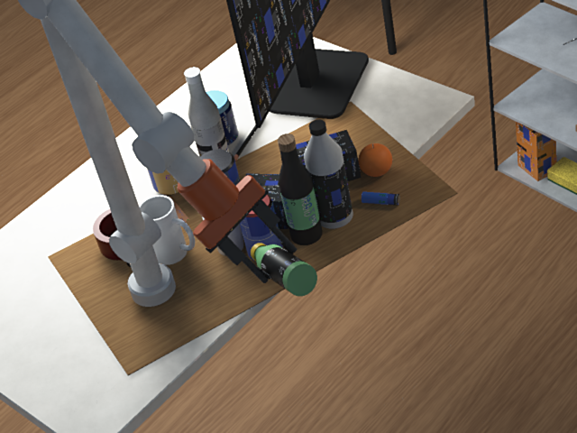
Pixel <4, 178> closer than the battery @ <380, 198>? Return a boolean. false
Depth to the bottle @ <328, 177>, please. 2.21 metres
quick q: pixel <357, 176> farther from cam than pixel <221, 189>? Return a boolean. true
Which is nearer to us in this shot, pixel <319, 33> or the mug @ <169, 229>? the mug @ <169, 229>
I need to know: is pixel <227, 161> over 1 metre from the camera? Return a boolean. true
